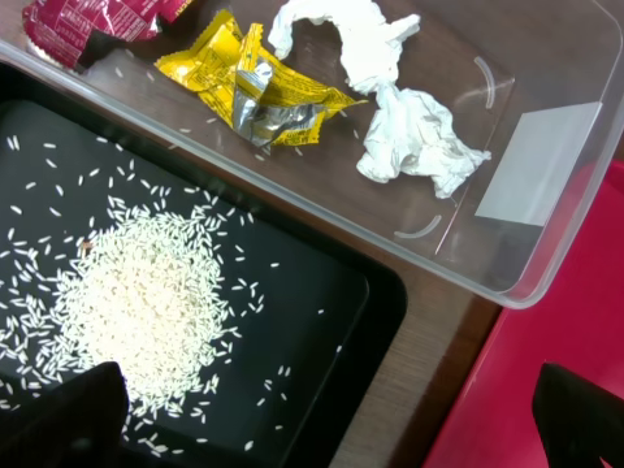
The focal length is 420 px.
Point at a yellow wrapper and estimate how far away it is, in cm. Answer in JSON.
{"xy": [273, 103], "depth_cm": 24.1}
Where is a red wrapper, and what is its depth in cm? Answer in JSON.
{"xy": [63, 21], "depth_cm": 21.4}
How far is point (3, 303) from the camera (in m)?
0.235
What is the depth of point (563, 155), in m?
0.246
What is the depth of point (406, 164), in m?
0.281
